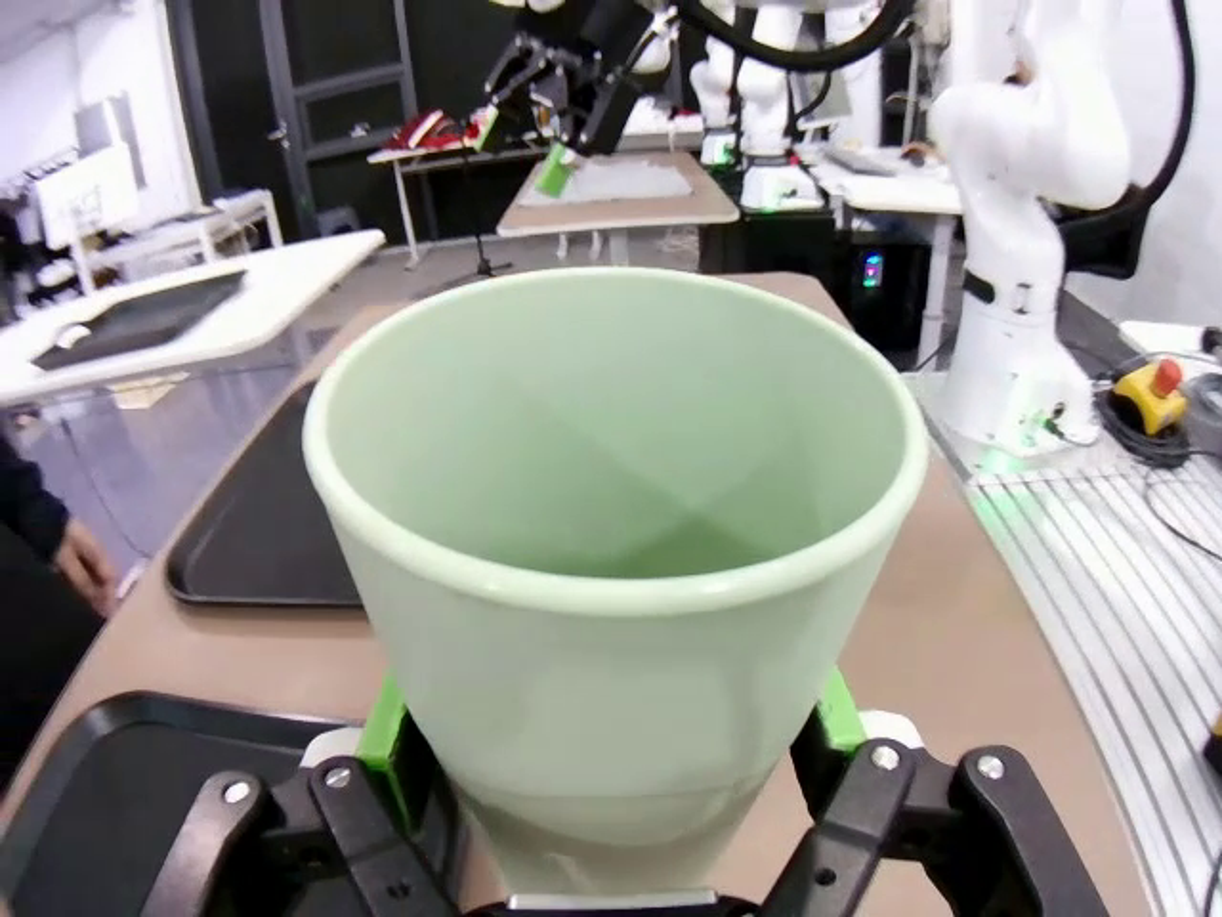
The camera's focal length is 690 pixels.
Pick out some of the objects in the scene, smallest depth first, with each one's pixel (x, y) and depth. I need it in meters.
- black tray: [92, 833], 0.250 m
- black tray: [264, 535], 0.459 m
- black computer tower: [879, 279], 2.615 m

